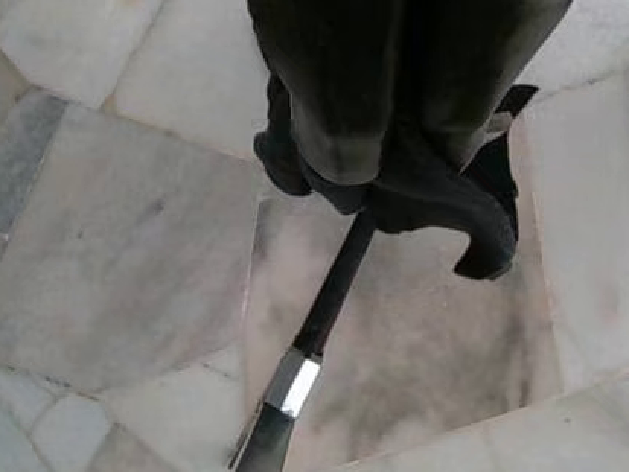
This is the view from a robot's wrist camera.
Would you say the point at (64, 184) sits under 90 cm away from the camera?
yes
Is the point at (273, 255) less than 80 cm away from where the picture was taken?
yes
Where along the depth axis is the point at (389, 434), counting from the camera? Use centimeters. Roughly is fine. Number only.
63
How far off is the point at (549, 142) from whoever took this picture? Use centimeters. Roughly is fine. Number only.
59
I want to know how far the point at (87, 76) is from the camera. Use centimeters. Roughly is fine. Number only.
63
